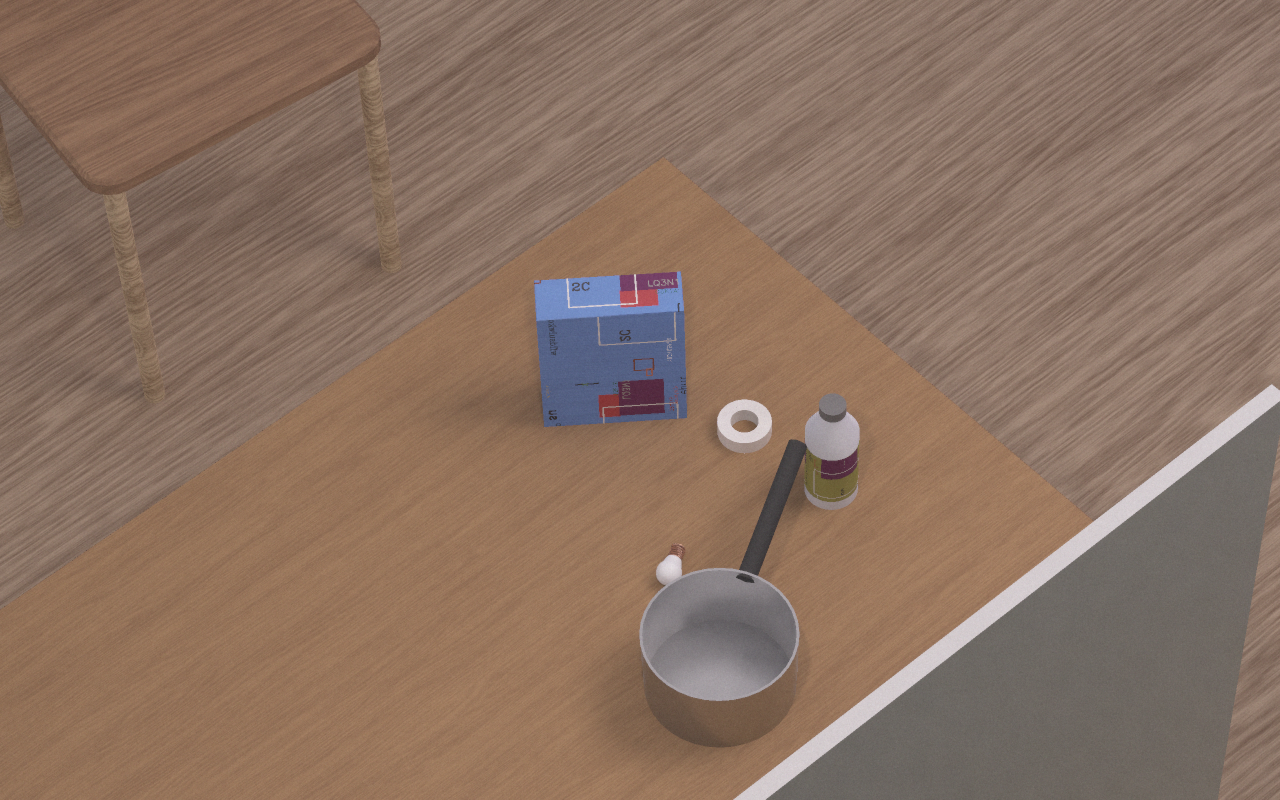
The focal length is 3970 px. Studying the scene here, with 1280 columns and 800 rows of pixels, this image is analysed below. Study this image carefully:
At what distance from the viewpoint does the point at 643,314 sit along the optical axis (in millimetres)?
4354

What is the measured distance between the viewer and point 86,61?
5.096 m

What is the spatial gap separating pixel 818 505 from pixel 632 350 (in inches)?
10.65

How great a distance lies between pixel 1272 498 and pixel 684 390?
107.3 centimetres

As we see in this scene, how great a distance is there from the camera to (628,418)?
14.772 ft

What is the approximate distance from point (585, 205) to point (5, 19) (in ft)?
2.848

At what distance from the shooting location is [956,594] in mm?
4353

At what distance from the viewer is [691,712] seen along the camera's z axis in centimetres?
419.4

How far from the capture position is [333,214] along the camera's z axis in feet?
18.146

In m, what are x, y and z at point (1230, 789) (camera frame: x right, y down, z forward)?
(0.732, 0.483, 4.927)

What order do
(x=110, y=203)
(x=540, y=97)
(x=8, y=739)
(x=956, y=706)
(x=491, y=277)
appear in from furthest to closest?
(x=540, y=97) > (x=110, y=203) > (x=491, y=277) > (x=8, y=739) > (x=956, y=706)

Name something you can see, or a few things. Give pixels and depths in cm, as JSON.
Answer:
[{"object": "bulb", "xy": [671, 565], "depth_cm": 435.2}, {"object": "box", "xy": [611, 348], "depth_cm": 439.9}]

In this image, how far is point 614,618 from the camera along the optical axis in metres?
4.345

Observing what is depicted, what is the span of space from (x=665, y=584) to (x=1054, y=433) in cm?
106.1

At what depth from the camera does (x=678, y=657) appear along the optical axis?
430.7 cm

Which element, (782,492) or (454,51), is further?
(454,51)

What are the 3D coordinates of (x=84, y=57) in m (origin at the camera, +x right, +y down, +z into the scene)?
(-0.713, -0.440, 5.100)

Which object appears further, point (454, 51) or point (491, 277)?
point (454, 51)
